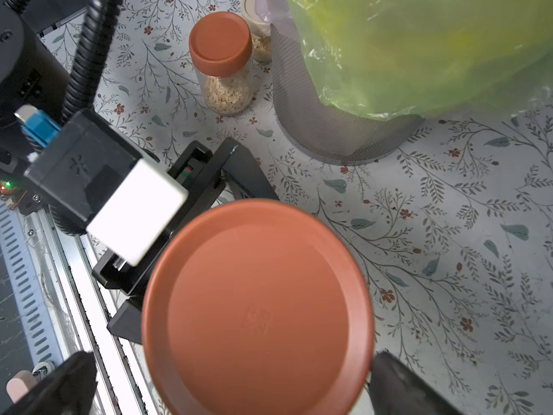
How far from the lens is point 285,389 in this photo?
97 millimetres

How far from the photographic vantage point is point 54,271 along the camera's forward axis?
14.59 inches

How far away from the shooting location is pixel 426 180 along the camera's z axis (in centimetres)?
42.8

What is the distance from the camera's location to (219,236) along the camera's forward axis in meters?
0.101

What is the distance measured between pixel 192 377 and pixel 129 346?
32.6 cm

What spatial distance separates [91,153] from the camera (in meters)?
0.084

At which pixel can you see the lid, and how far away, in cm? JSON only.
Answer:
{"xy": [258, 327], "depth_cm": 9.9}

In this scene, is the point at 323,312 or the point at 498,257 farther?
the point at 498,257

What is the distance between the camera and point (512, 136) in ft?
1.477

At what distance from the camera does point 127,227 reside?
0.087 metres

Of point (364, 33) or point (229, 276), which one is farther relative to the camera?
point (364, 33)

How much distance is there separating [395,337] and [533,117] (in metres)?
0.356

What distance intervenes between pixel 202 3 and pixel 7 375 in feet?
2.120

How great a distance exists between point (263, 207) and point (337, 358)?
0.055 meters

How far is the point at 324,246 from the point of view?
4.14 inches

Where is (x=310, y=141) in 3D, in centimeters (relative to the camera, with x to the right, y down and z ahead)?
(4.3, -8.4, 39.3)

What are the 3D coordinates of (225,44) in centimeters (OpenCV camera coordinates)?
(-6.7, -19.4, 35.4)

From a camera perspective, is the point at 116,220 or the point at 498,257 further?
the point at 498,257
